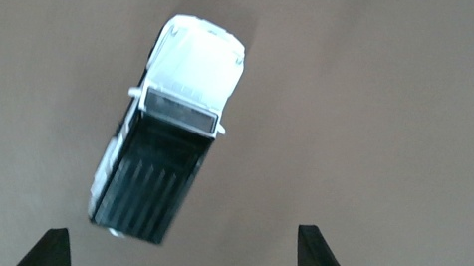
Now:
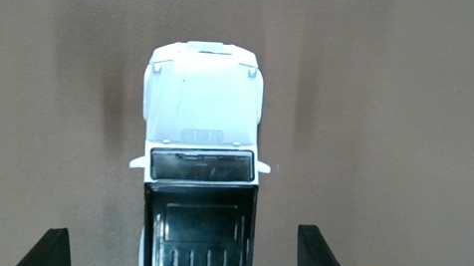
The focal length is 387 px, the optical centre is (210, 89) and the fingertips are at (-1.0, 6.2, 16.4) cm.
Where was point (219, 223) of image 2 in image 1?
[178, 154]
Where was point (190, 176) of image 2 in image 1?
[169, 116]
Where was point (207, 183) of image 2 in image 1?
[180, 124]
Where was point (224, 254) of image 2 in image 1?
[173, 175]
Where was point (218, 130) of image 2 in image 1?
[200, 91]
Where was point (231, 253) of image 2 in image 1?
[178, 176]
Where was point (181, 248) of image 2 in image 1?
[145, 162]
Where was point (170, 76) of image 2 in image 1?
[181, 40]
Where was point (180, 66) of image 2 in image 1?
[190, 36]
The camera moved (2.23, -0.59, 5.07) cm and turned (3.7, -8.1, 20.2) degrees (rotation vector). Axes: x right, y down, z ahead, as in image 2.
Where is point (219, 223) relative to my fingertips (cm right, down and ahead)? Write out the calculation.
Match in image 1: (178, 154)
Lens distortion: small
With the camera's turn undone = (178, 154) rotated by (-3.7, 8.1, -20.2) degrees = (261, 177)
Disparity in y = 177 − 223 = -46 px
Pixels from centre = 177 − 89 = 88 px
Depth = (focal length × move down − pixels from centre × move ahead) / disparity = (387 × (-0.59) − 88 × 5.07) / (-46) = (-228.33 − 446.16) / (-46) = -674.49 / (-46) = 14.7 cm
Right of the camera = (x − centre x) × depth / focal length = (219 − 210) × 14.7 / 387 = 0.3 cm
Down from the camera = (y − centre y) × depth / focal length = (223 − 89) × 14.7 / 387 = 5.1 cm
Offset = (right, down, depth) − fingertips = (0.3, 5.1, 14.7) − (-1.0, 6.2, 16.4) = (1.3, -1.1, -1.7) cm
Would closing now pinch that exact spot? maybe
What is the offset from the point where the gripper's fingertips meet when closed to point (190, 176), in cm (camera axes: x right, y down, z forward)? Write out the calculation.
Match in image 1: (169, 116)
Lens distortion: small
With the camera's turn undone = (169, 116) rotated by (-3.7, 8.1, -20.2) degrees = (239, 144)
Disparity in x = 239 − 190 = 49 px
Pixels from centre = 239 − 210 = 29 px
Depth = (focal length × move right − pixels from centre × move ahead) / disparity = (387 × 2.23 − 29 × 5.07) / 49 = (863.01 − 147.03) / 49 = 715.98 / 49 = 14.6 cm
Right of the camera = (x − centre x) × depth / focal length = (190 − 210) × 14.6 / 387 = -0.8 cm
Down from the camera = (y − centre y) × depth / focal length = (176 − 89) × 14.6 / 387 = 3.3 cm
Offset = (right, down, depth) − fingertips = (-0.8, 3.3, 14.6) − (-1.0, 6.2, 16.4) = (0.2, -2.9, -1.8) cm
Would closing now pinch that exact spot? no
